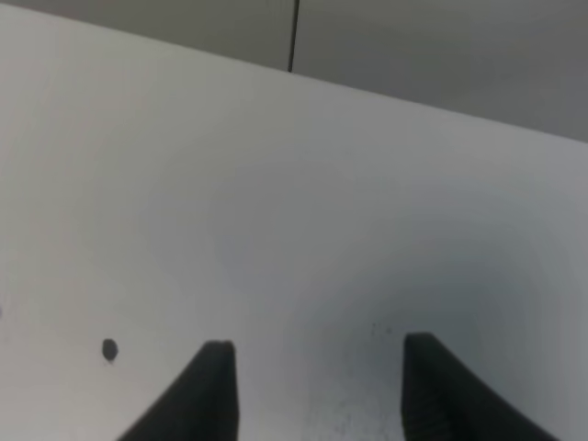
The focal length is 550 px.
(1) How much larger is the depth of point (473, 106) than that of point (443, 396)?
Solution: roughly 53.2 centimeters
(2) How far is point (559, 218) located from point (514, 101)?
Solution: roughly 28.2 centimeters
(3) Camera-to-point (448, 271) range?
Solution: roughly 35.0 centimeters
